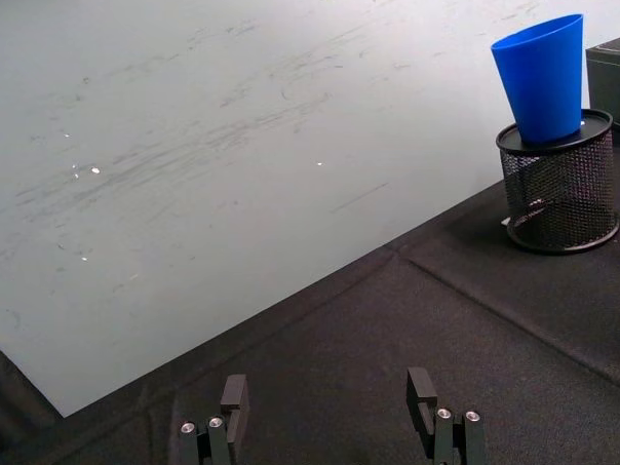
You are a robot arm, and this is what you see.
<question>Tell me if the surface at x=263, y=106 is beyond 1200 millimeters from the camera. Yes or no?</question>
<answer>no</answer>
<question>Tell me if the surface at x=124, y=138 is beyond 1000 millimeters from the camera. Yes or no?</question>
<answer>no</answer>
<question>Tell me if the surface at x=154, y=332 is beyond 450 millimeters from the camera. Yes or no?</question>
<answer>yes</answer>
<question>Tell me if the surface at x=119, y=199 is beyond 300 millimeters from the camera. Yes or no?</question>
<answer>yes</answer>
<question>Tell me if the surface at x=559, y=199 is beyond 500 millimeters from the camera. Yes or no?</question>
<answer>no</answer>
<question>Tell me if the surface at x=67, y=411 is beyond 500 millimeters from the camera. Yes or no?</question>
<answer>yes</answer>
